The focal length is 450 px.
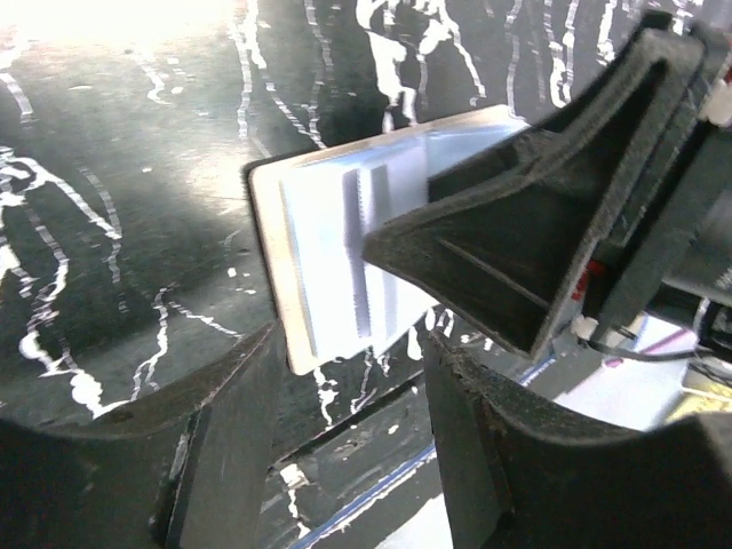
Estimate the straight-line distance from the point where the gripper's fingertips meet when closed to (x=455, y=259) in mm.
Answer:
49

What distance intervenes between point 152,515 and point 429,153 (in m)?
0.195

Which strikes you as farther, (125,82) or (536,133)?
(536,133)

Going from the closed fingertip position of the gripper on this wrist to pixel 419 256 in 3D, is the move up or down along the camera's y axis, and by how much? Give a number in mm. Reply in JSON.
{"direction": "up", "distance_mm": 27}

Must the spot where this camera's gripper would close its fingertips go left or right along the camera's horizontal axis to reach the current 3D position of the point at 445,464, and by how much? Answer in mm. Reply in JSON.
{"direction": "right", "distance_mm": 24}

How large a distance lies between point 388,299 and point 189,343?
9.7cm

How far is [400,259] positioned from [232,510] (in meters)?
0.113

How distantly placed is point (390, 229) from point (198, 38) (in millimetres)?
96

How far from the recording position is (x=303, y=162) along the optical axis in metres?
0.191

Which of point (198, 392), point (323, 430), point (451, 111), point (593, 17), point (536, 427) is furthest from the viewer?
point (593, 17)

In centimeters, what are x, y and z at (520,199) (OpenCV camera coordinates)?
(5.2, -2.5, 14.2)

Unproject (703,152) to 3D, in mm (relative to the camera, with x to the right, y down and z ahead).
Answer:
(90, -33, 116)

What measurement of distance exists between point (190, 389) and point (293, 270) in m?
0.114

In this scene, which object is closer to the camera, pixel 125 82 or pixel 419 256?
pixel 125 82

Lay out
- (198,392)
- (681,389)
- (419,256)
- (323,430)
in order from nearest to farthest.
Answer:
(198,392) < (419,256) < (323,430) < (681,389)

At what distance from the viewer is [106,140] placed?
148mm

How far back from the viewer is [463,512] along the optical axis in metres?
0.093

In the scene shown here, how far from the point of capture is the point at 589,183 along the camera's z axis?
12.5 centimetres

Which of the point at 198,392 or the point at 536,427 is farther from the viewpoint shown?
the point at 198,392

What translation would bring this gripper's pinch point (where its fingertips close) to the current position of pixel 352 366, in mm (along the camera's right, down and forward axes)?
(-1, 31, 101)

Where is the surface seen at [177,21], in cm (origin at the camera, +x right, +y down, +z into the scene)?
(-6.0, -8.6, 14.9)

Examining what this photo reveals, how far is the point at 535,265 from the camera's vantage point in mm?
148

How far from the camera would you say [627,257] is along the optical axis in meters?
0.145

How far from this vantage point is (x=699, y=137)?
119mm

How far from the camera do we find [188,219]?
0.172 metres

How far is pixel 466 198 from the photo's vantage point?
0.496 ft

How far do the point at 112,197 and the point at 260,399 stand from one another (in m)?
0.093
